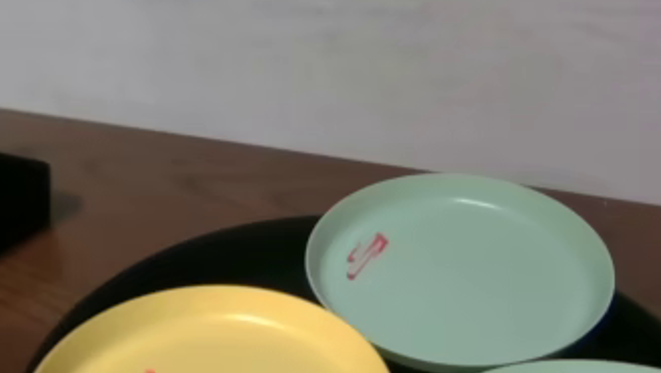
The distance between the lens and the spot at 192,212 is 53.8 cm.
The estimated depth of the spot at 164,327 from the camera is 37.4 cm.
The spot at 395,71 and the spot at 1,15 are 44.4 cm apart.
